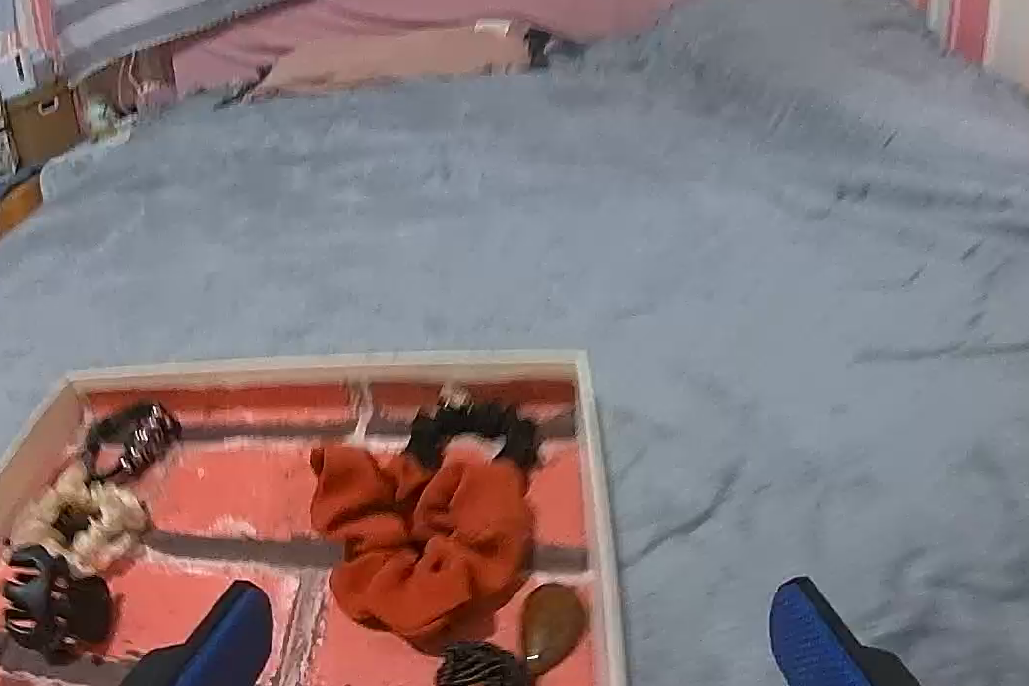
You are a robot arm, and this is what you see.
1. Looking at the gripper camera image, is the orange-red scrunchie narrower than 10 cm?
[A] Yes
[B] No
[A]
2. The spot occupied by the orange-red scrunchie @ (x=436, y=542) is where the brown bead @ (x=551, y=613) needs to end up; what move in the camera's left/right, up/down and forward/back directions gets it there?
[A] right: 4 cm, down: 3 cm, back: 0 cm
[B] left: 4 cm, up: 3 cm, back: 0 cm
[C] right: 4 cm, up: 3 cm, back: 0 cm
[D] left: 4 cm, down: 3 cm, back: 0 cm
[B]
